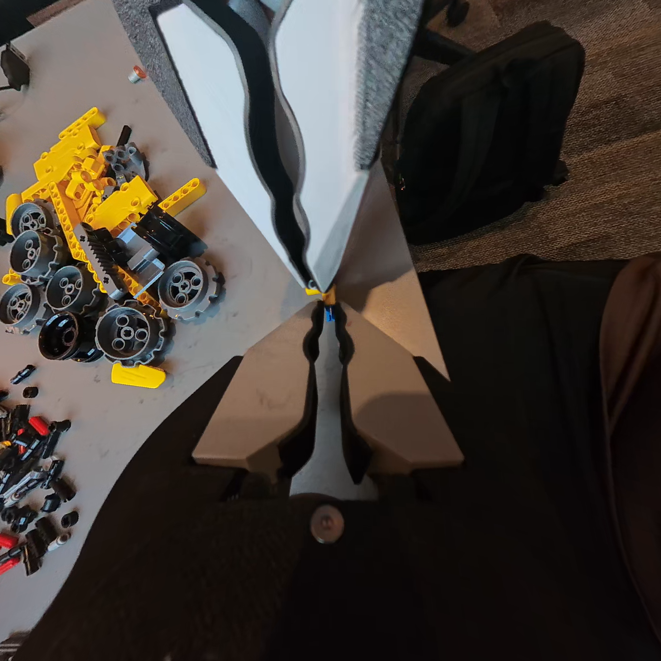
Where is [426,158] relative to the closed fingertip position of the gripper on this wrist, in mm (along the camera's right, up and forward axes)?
(191, 326, 399)

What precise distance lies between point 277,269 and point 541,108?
600 mm

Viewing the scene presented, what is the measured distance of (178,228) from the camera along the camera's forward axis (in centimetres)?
16.2

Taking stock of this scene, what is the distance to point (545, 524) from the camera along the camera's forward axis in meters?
0.05

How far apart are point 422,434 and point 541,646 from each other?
3.7 cm

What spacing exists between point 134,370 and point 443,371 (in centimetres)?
17.6

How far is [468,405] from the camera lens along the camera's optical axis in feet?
0.25

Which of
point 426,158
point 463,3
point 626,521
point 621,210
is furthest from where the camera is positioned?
point 463,3

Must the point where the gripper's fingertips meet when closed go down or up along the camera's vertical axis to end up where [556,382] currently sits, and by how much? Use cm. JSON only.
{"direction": "down", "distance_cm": 5.4}

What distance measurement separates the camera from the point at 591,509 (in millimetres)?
187

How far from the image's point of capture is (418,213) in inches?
27.33

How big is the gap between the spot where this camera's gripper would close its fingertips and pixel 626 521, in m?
0.23

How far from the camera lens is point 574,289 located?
0.22 meters

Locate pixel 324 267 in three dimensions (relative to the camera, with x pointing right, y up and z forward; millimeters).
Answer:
(-3, 29, 126)

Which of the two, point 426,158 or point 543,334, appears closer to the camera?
point 543,334

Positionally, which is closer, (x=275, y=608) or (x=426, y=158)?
(x=275, y=608)

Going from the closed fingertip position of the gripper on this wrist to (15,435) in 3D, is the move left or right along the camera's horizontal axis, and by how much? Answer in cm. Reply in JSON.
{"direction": "left", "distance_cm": 20.4}

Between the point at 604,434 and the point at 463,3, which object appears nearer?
the point at 604,434

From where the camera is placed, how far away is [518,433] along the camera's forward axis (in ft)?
0.68

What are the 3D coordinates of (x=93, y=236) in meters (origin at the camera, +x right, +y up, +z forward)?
(-0.153, 0.061, 0.179)

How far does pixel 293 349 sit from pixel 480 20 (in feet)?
4.79

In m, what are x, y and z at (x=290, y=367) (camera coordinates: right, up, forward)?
(-0.013, -0.012, 0.090)

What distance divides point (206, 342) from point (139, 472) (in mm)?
115

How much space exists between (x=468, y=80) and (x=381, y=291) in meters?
0.51

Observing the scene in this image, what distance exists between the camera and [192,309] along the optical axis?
163mm

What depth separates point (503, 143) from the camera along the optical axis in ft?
1.69

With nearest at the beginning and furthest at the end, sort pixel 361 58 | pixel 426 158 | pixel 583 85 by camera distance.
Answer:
1. pixel 361 58
2. pixel 426 158
3. pixel 583 85
